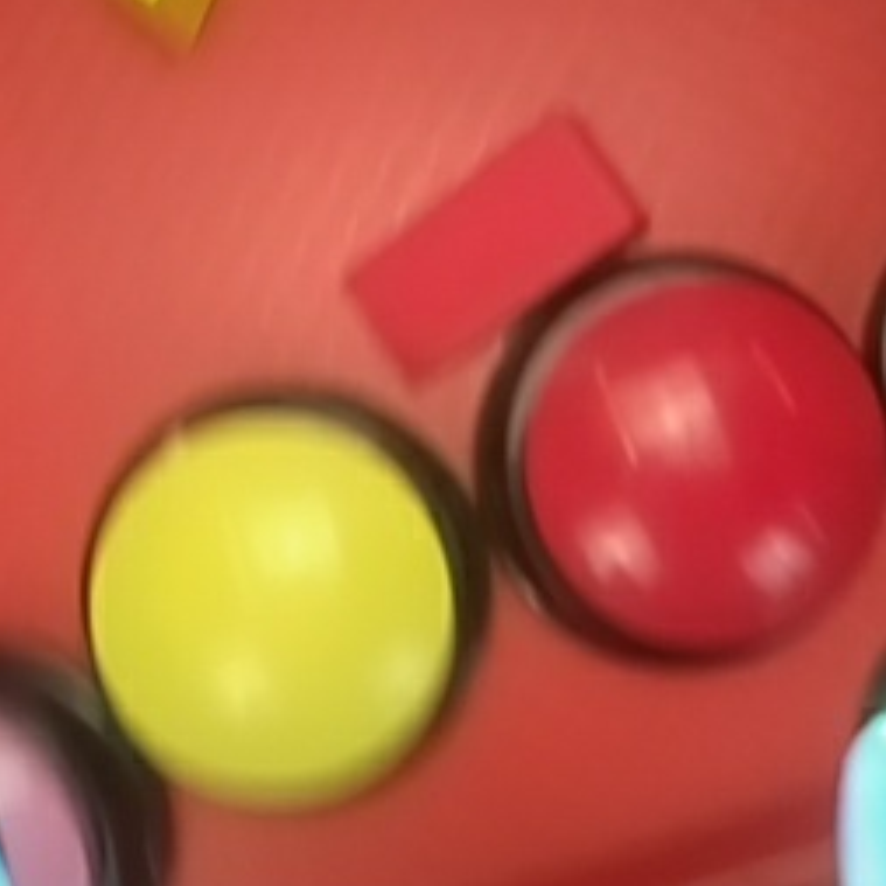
Operator: How wide is the red button at pixel (x=695, y=450) from the gripper's point of view?
Robot: Looks like 7.4 cm.
